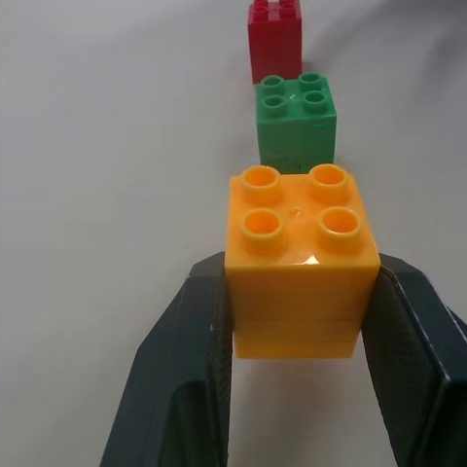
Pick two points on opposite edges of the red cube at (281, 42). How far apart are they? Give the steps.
Real size ≈ 3.0 cm
Endpoints: (248, 42), (302, 42)
Size in the image = 302 - 248 = 54 px
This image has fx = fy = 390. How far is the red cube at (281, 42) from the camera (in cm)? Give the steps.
Depth = focal length · real size / size in the image = 390 · 3.0 / 54 = 21.7 cm
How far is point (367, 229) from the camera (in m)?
0.084
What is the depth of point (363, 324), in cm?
8.9
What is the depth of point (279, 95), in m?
0.157
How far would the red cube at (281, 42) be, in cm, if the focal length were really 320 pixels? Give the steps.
Depth = focal length · real size / size in the image = 320 · 3.0 / 54 = 17.8 cm
